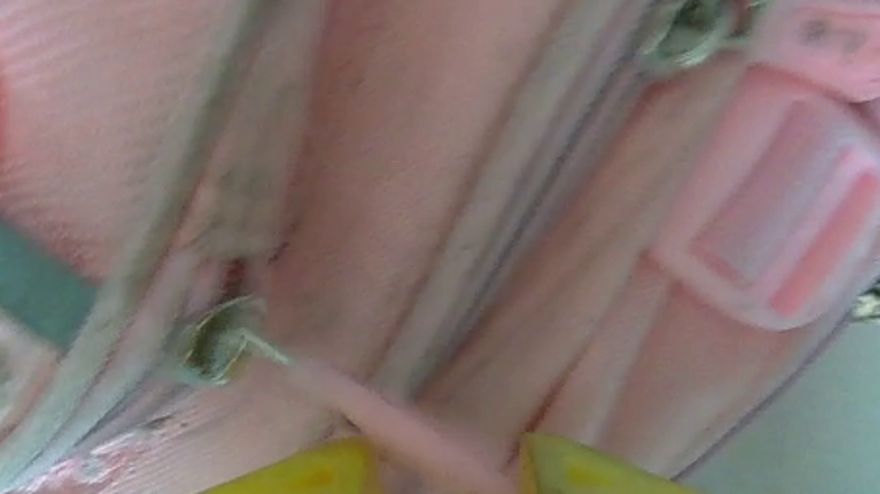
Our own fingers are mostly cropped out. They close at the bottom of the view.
| end effector aim correction toward the backpack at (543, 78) | 0.010 meters to the right, 0.046 meters up |
| forward fingertip travel left to the backpack | 0.015 meters |
